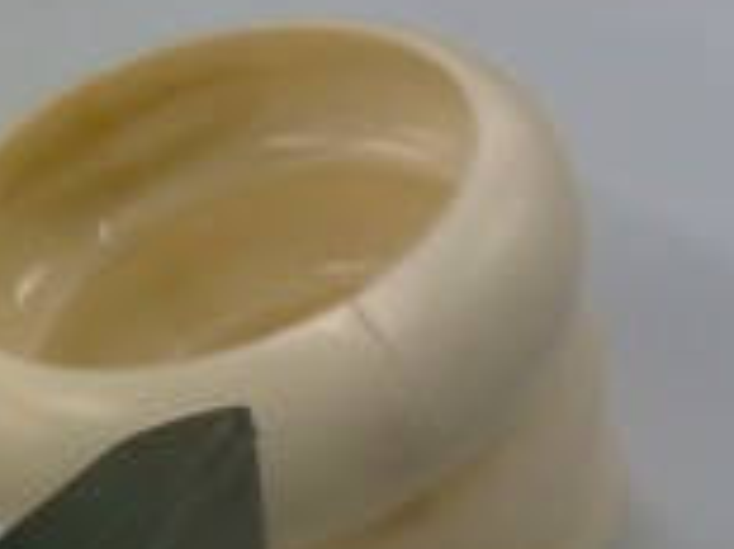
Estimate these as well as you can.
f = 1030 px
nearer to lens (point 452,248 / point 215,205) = point 452,248
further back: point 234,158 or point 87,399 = point 234,158
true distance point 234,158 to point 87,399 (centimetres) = 8.1
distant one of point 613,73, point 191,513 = point 613,73
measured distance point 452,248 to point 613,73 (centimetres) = 21.1
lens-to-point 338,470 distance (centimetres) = 13.0
